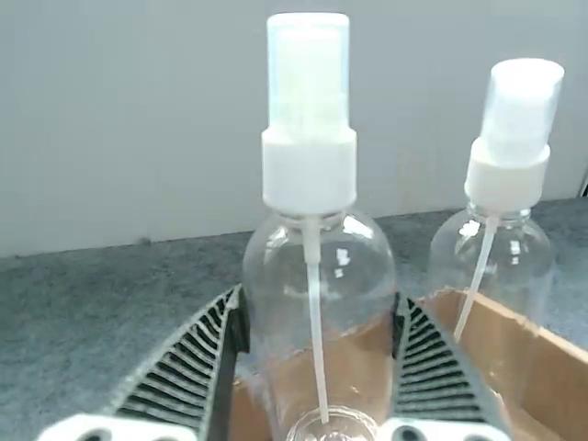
**Question:** Between the point at 449,352 and the point at 333,236, how far is it? In centimeters, please. Round it. Say it as you would aloud.
**Answer:** four centimetres

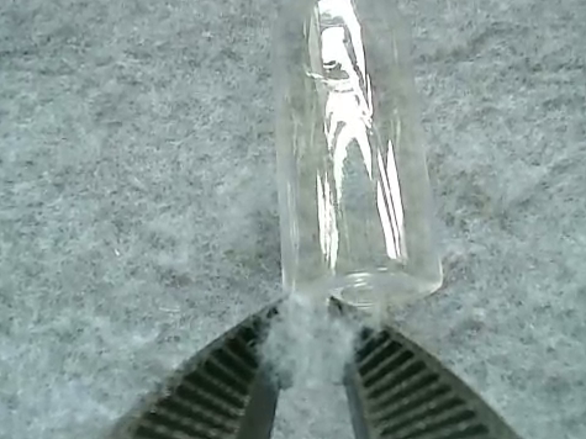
**Question:** Between the point at 45,69 and the point at 269,220, how far is it? In centimeters, please. Round it. Say it as you would aloud.
**Answer:** ten centimetres

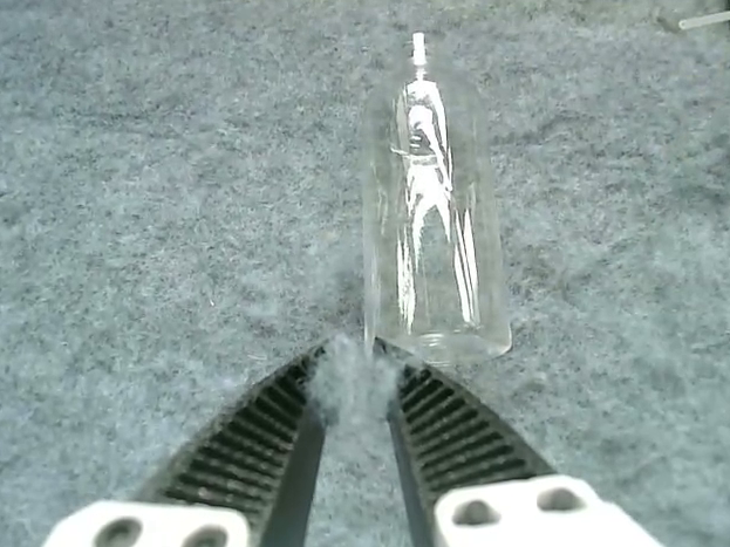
**Question:** Between the point at 620,143 and the point at 694,289, how far is it? In centimeters, please. Round it. Say it as you would aloud.
**Answer:** six centimetres

